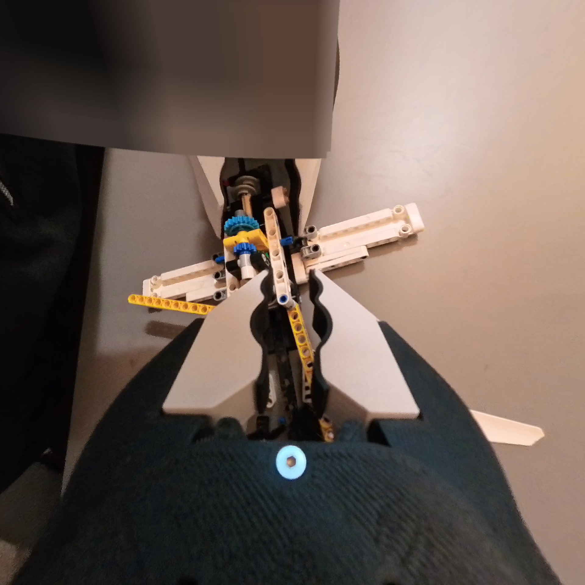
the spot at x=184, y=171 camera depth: 9.3 in.
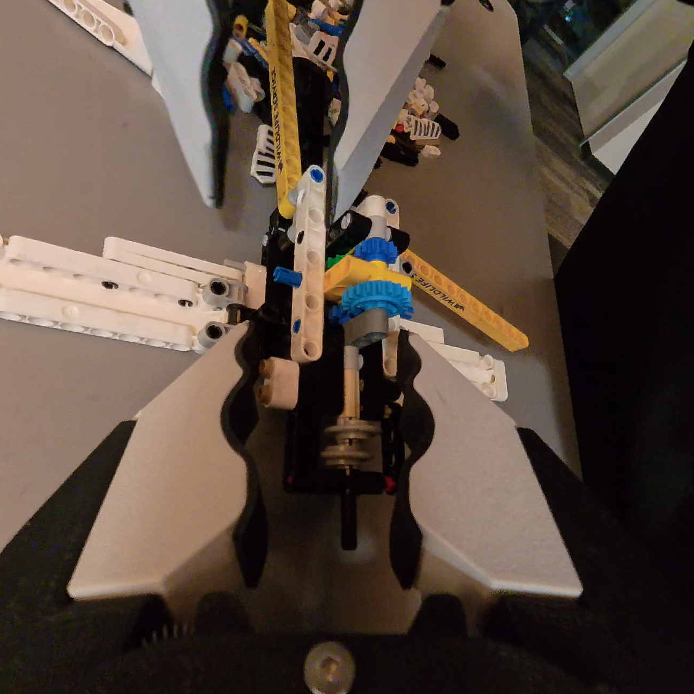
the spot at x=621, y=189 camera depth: 11.0 in.
